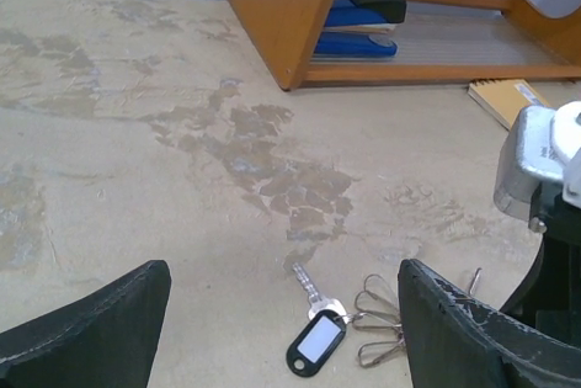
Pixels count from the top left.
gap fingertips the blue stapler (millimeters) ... 402
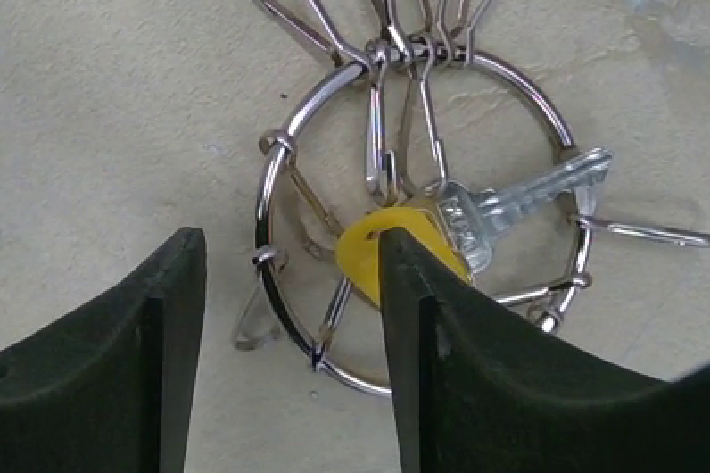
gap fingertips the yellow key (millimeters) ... 15
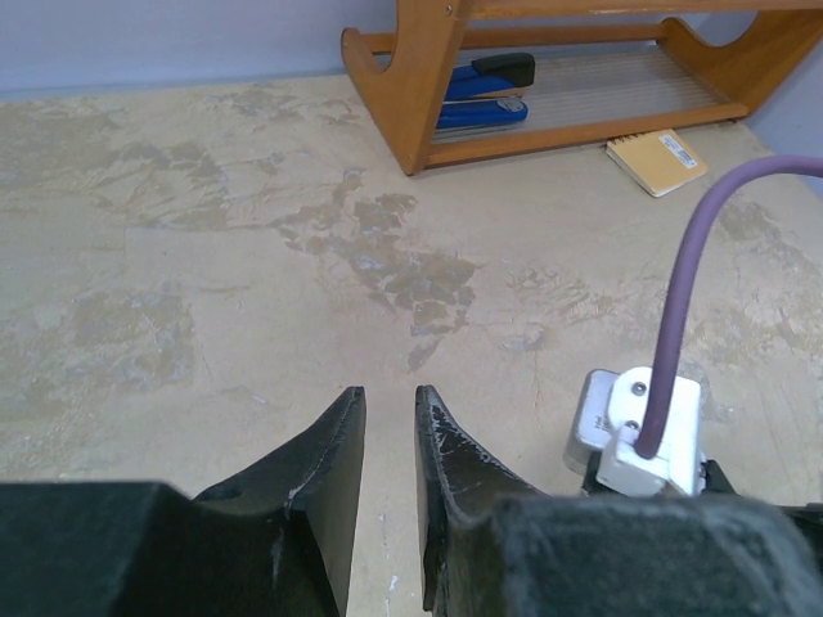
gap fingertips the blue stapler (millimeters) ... 433
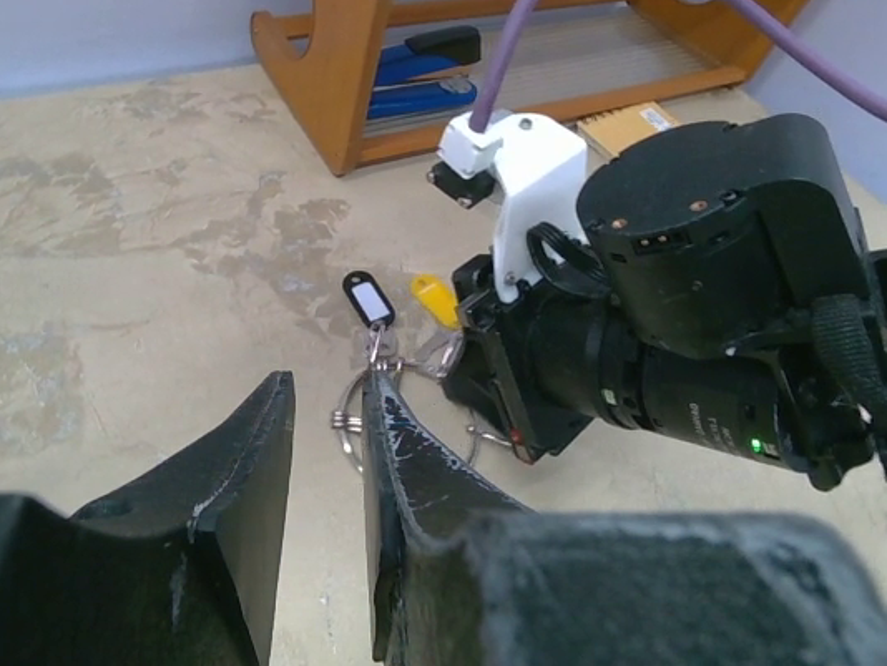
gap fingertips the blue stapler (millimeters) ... 449
